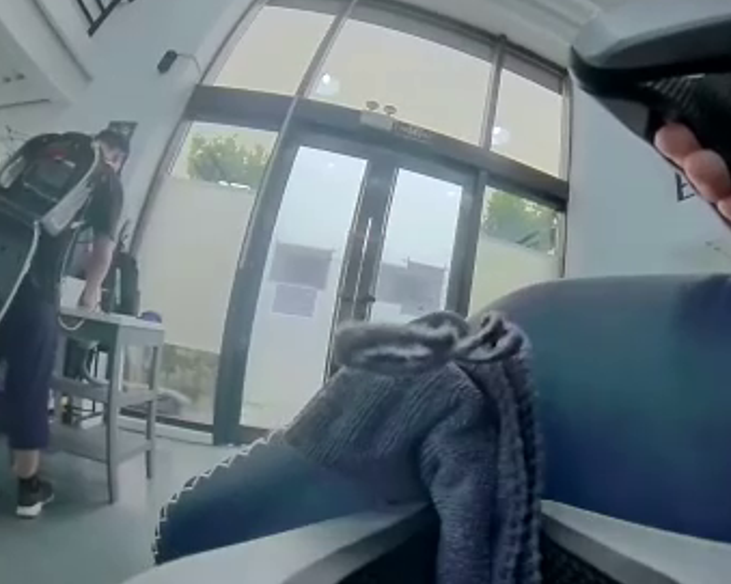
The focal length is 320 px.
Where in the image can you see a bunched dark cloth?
(449,419)

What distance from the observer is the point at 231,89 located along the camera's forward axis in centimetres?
274.9

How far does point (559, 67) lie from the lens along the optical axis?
10.332 ft

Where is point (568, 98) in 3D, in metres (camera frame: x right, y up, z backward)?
(2.095, 2.344, -3.028)

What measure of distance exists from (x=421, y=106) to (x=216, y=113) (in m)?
1.761

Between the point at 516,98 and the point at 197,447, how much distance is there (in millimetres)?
4176

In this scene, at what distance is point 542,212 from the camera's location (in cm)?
277.3

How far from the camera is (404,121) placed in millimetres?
2728

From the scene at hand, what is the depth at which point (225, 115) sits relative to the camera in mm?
2756

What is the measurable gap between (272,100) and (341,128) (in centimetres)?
65.8

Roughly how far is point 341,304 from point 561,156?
265.7 cm

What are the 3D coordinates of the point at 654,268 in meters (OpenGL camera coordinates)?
(2.694, 0.339, -2.322)

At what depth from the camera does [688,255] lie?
2341mm

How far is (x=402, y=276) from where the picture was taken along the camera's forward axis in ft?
8.343

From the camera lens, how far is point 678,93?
7.7 centimetres
